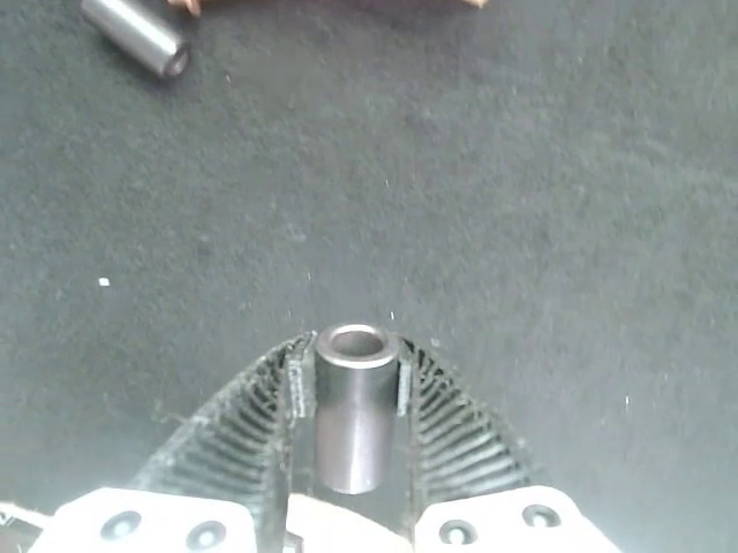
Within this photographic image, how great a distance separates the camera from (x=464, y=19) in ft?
0.66

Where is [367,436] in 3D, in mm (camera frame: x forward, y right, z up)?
(126, -3, -39)

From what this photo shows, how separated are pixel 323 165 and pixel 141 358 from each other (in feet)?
0.38

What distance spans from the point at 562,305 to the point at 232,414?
0.17 meters

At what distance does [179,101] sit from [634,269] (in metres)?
0.20

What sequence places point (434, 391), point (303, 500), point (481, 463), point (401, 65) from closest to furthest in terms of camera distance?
1. point (481, 463)
2. point (434, 391)
3. point (401, 65)
4. point (303, 500)

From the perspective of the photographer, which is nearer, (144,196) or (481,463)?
(481,463)

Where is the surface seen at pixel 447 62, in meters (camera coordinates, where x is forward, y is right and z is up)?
(0.205, 0.026, 0.084)

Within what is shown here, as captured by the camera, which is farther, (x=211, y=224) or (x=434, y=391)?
(x=211, y=224)

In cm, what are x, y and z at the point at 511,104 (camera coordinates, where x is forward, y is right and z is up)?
(20.9, 5.2, 6.9)

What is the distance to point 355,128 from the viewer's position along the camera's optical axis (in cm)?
20.9

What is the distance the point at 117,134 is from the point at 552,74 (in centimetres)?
17.4

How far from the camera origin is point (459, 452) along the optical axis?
0.09 metres

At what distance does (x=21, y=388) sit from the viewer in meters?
0.23

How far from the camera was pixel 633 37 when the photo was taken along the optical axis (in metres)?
0.20

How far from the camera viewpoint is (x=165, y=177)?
21.1 centimetres

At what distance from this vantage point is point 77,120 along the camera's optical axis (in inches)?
8.08

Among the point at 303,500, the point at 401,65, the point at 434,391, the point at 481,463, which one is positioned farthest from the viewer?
the point at 303,500

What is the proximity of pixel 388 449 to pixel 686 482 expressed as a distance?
19.6cm

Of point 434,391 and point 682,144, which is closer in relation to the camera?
point 434,391

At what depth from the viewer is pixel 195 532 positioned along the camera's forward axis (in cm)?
7.2

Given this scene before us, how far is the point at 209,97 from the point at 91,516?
6.70 inches

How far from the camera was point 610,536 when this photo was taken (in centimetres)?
25.7
